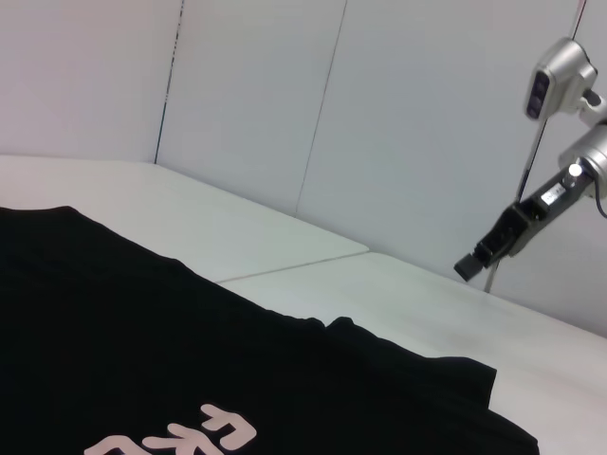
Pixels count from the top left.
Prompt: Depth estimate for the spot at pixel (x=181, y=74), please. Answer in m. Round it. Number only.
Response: 1.20

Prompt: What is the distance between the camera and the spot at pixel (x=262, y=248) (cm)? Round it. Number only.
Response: 84

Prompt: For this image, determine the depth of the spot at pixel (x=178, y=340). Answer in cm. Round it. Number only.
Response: 50

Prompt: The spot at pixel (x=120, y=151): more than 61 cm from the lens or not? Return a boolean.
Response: true

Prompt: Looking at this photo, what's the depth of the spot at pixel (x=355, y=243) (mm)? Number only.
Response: 1022

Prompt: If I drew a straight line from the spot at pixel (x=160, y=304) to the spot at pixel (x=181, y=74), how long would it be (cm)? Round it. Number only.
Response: 76

